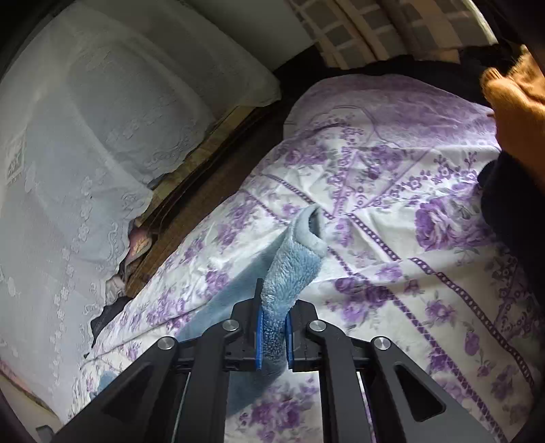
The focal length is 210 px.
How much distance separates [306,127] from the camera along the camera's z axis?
0.269 m

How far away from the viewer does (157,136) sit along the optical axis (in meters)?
0.405

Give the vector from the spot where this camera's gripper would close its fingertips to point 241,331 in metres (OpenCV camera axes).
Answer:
(-0.014, 0.002, -0.054)

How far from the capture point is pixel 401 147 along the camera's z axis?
170mm

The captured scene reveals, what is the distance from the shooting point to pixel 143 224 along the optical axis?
1.575ft

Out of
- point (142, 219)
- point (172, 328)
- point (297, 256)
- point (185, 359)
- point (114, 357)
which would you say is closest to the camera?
point (185, 359)

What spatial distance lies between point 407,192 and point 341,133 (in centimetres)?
11.3

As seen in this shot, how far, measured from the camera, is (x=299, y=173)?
221mm

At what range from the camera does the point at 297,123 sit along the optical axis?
301 millimetres

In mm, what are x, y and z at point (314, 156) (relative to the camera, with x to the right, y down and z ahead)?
(46, -84, 222)

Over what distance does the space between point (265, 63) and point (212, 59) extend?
157 mm

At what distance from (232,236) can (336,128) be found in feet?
0.581

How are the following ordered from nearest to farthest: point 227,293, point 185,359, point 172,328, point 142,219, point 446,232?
1. point 185,359
2. point 446,232
3. point 227,293
4. point 172,328
5. point 142,219

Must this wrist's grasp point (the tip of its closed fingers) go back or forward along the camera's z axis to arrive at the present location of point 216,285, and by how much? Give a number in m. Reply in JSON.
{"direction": "forward", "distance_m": 0.074}

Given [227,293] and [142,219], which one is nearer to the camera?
[227,293]

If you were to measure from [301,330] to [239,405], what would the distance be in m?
0.115

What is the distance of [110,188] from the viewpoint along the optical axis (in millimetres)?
379

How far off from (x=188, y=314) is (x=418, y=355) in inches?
8.91

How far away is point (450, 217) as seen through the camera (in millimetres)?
114

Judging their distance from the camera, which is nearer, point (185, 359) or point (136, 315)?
point (185, 359)

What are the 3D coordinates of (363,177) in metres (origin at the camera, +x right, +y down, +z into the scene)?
(0.085, -0.051, 0.181)

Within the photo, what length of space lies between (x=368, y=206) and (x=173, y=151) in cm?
44.7

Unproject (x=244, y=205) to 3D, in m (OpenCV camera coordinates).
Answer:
(-0.035, -0.031, 0.252)

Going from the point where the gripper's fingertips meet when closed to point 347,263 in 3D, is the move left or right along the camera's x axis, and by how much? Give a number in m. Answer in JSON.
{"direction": "right", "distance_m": 0.055}

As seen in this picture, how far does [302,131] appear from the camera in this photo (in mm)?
271

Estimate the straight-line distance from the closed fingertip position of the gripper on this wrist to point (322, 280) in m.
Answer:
0.043

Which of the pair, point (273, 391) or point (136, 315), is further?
point (136, 315)
